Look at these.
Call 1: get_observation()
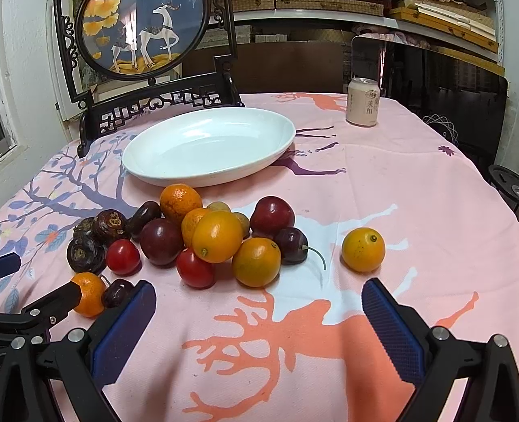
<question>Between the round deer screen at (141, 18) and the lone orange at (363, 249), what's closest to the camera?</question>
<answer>the lone orange</answer>
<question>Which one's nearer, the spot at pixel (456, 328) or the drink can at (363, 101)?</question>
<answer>the spot at pixel (456, 328)</answer>
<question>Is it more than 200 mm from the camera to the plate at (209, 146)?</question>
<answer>yes</answer>
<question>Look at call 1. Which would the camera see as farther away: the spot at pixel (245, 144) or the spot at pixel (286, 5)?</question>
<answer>the spot at pixel (286, 5)</answer>
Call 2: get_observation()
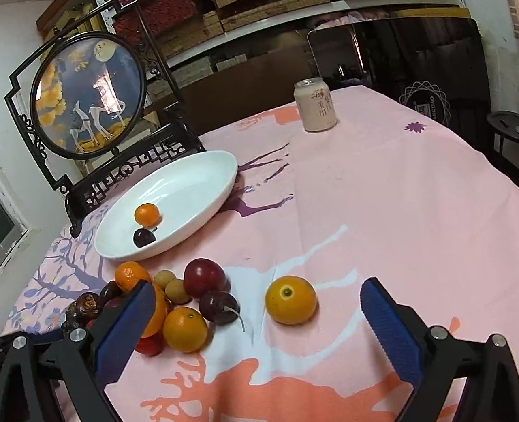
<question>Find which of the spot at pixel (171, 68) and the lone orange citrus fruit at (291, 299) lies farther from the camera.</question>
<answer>the spot at pixel (171, 68)</answer>
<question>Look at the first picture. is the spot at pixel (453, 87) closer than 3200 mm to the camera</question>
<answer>yes</answer>
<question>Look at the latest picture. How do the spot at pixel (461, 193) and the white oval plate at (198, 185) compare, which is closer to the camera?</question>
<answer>the spot at pixel (461, 193)</answer>
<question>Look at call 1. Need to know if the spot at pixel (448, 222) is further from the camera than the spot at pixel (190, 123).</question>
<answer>no</answer>
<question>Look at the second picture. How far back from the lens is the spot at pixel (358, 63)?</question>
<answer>922 mm</answer>
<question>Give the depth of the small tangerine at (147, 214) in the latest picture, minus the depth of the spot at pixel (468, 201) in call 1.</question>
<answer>100 mm</answer>
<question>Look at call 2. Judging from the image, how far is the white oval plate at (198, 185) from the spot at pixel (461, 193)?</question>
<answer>373 mm</answer>
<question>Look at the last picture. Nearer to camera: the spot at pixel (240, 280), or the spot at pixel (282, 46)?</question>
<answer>the spot at pixel (240, 280)</answer>
